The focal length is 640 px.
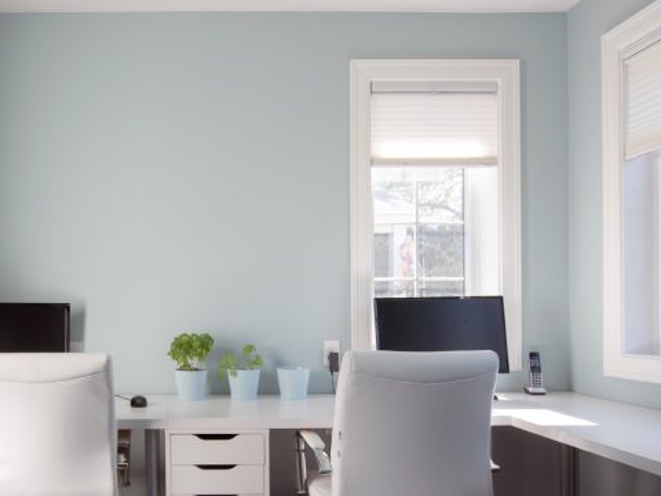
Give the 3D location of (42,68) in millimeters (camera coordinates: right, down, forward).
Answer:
(-1419, -890, 3002)

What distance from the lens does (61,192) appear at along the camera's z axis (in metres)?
2.96

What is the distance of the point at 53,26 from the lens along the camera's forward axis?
3031 mm

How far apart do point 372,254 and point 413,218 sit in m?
0.31

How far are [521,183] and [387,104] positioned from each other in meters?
0.76

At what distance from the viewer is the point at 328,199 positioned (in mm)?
3245

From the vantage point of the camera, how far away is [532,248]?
346 cm

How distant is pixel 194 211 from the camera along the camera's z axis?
309cm

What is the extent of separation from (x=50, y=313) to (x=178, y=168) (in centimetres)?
94

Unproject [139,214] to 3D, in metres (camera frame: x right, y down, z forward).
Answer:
(-0.94, -0.17, 3.03)

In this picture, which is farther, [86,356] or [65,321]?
[65,321]

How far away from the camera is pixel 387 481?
2.09m

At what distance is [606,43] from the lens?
3.28 metres

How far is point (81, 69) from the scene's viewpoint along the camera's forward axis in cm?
304

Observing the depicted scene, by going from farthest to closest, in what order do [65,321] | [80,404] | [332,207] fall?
[332,207] → [65,321] → [80,404]

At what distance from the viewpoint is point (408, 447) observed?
209 cm

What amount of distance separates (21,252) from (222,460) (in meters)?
1.47

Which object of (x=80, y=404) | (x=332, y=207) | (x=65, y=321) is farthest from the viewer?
(x=332, y=207)

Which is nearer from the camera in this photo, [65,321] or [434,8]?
[65,321]

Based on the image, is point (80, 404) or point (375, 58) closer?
point (80, 404)

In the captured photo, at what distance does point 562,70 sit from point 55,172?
2557mm

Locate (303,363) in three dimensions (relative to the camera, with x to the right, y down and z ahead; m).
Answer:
(-0.14, 0.57, 3.14)

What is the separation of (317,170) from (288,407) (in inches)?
47.0
